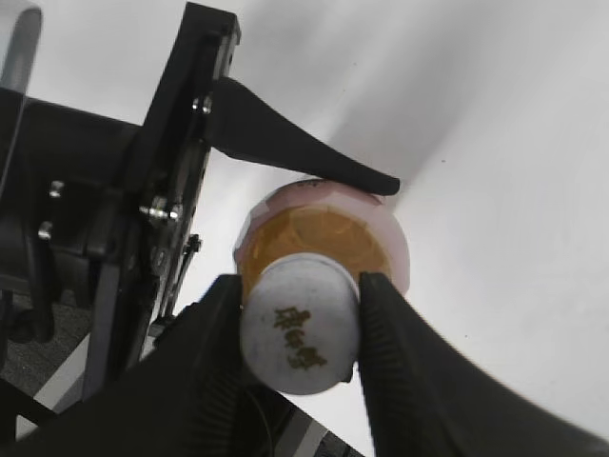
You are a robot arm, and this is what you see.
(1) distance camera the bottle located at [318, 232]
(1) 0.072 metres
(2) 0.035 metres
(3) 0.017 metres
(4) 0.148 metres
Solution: (4)
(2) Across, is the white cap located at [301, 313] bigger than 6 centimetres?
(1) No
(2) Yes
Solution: (1)
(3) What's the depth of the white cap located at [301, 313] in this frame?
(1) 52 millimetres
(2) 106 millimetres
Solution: (2)
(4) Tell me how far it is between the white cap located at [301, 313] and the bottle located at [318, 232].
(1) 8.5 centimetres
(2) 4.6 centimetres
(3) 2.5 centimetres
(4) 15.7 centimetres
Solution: (2)
